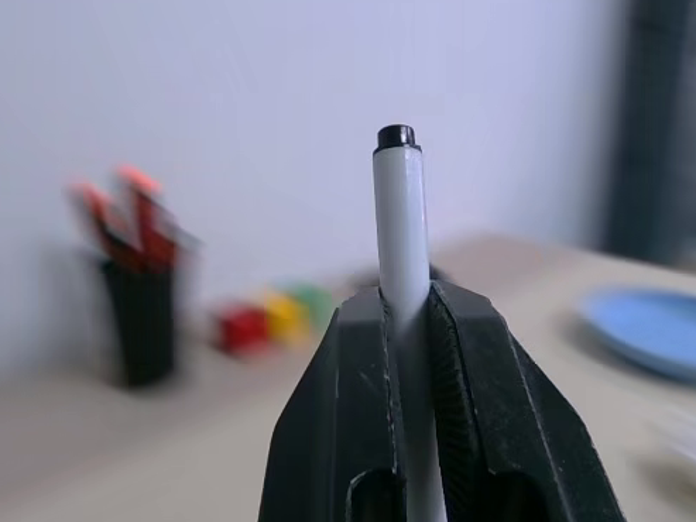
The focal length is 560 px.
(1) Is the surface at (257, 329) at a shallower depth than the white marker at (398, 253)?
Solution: No.
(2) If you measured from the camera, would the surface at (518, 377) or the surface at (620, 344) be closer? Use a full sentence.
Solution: When the surface at (518, 377) and the surface at (620, 344) are compared by distance to the camera, the closer is the surface at (518, 377).
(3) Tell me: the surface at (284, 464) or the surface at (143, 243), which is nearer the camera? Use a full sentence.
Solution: Of the surface at (284, 464) and the surface at (143, 243), the camera is closer to the surface at (284, 464).
